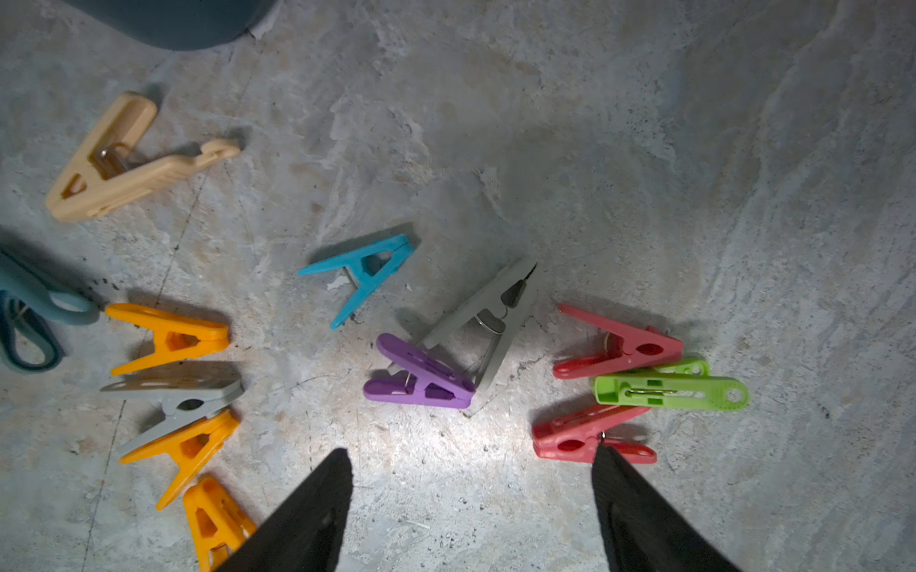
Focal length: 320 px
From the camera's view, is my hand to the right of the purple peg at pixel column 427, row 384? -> yes
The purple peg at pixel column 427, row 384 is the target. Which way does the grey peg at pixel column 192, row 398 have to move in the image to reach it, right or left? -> right
